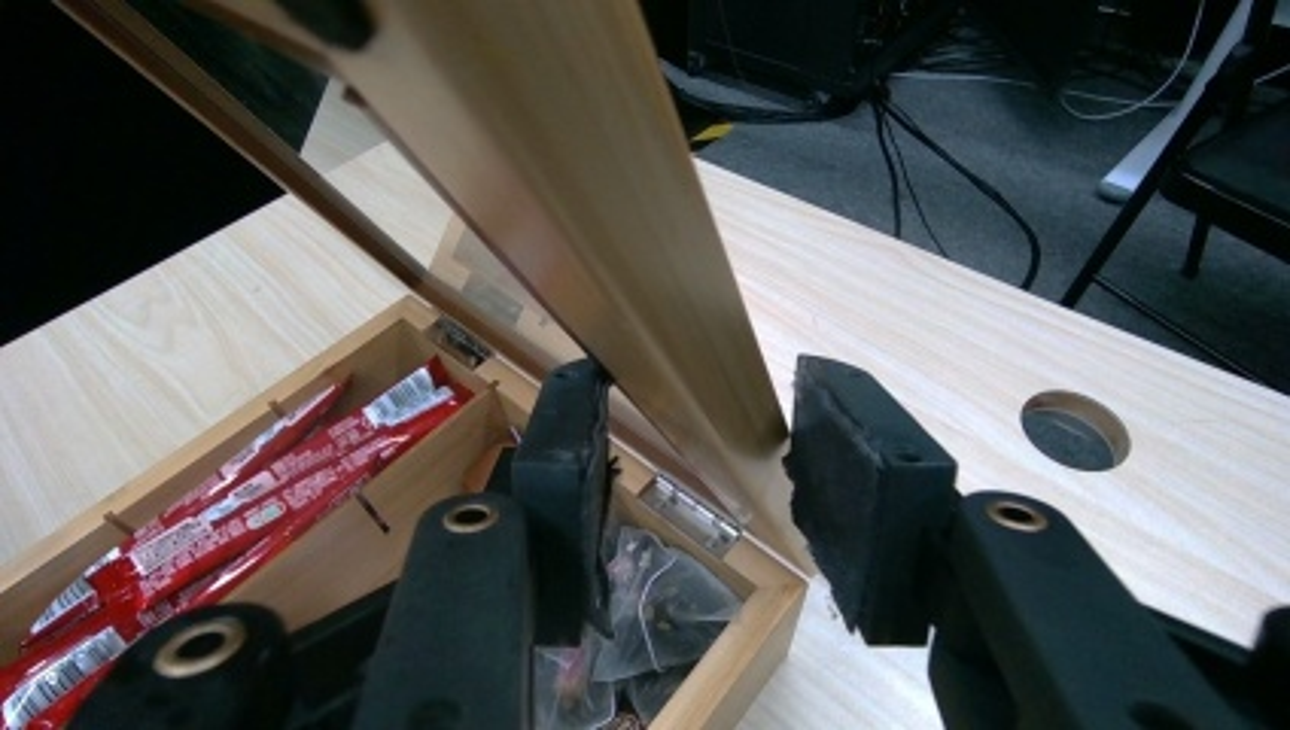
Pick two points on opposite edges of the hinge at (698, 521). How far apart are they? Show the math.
Physical span ≈ 3.8 cm
Edge pixels: (648, 484), (732, 545)
Span in pixels = √((732 − 648)² + (545 − 484)²) = 104 px
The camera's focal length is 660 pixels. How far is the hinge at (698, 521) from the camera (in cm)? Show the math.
Distance = focal length × physical span ÷ span in pixels = 660 × 3.8 ÷ 104 = 24.1 cm
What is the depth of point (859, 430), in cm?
7.8
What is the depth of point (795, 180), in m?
1.54
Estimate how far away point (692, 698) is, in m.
0.20
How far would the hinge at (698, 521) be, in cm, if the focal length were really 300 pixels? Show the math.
Distance = focal length × physical span ÷ span in pixels = 300 × 3.8 ÷ 104 = 11.0 cm
